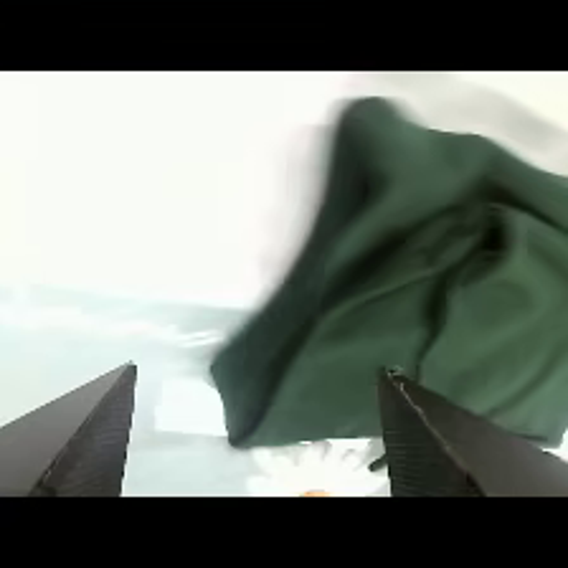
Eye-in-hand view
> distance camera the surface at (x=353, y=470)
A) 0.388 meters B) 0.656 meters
A
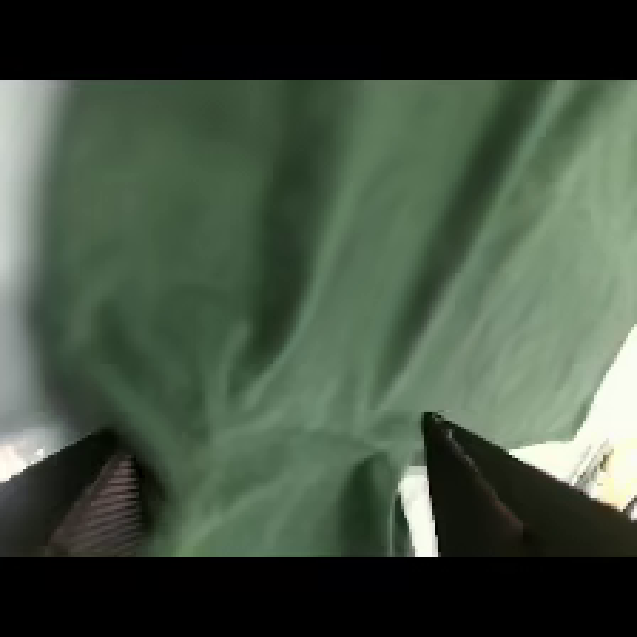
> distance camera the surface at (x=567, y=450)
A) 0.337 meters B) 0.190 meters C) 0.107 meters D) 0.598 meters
D
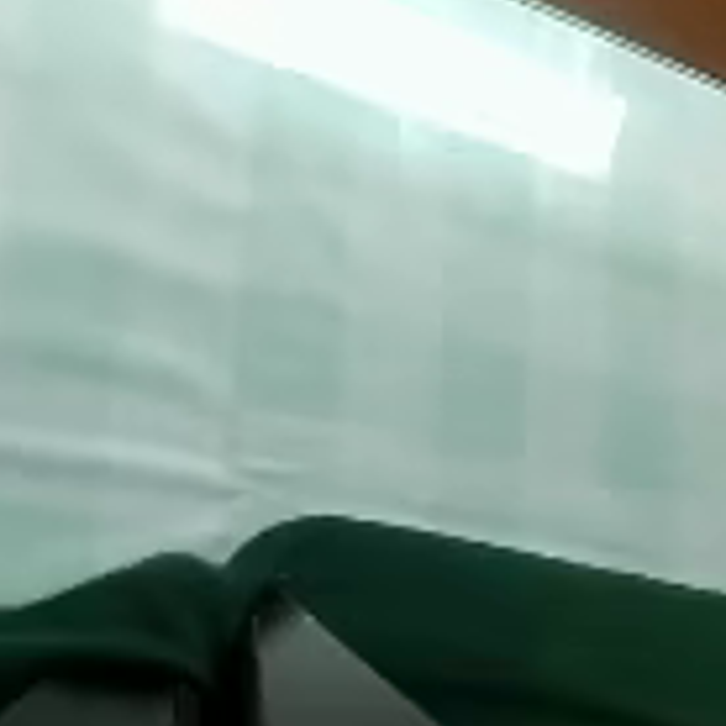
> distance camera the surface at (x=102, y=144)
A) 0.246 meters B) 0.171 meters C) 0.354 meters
C
